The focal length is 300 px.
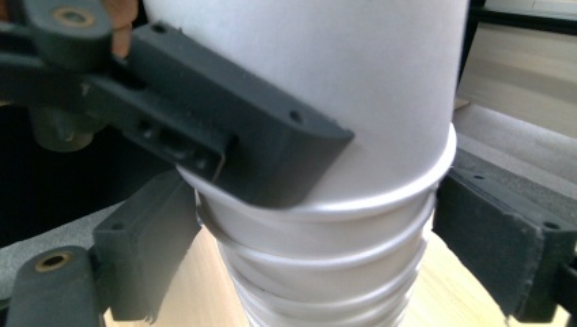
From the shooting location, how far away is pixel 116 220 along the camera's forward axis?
0.067m

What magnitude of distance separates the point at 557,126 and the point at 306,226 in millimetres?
1562

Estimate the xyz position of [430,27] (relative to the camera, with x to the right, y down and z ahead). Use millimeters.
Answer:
(24, -23, 50)

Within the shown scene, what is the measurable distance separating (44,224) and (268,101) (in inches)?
60.48

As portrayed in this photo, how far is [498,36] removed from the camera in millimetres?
1233

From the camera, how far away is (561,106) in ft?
3.774

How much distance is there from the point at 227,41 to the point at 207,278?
388 mm

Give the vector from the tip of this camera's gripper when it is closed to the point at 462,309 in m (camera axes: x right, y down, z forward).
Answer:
(0.180, 0.150, 0.205)

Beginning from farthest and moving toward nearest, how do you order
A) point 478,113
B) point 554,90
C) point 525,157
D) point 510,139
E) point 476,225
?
point 478,113, point 510,139, point 525,157, point 554,90, point 476,225

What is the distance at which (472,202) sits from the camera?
0.075 metres

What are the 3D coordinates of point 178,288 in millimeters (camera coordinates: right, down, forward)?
(-141, 161, 382)

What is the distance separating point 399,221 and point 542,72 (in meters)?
1.514

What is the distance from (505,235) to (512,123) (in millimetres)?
1999

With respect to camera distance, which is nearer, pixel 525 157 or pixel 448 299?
pixel 448 299

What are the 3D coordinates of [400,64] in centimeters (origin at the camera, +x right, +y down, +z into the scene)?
(1.9, -1.7, 5.0)

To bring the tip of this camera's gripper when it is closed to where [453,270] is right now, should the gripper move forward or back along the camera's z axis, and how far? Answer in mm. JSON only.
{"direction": "forward", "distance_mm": 241}

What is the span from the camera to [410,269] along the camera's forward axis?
3.49 inches

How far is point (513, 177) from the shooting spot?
51.13 inches

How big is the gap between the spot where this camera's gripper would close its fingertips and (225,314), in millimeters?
301

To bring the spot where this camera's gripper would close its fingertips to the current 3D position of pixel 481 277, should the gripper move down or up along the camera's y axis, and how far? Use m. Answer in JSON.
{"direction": "down", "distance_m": 0.022}

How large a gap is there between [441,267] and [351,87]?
15.04 inches

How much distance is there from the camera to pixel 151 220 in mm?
68

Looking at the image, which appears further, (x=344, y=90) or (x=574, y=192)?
(x=574, y=192)

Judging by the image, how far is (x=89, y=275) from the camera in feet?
0.187

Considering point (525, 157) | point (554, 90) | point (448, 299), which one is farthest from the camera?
point (525, 157)

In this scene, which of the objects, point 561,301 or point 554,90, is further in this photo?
point 554,90

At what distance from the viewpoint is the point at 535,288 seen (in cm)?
6.5
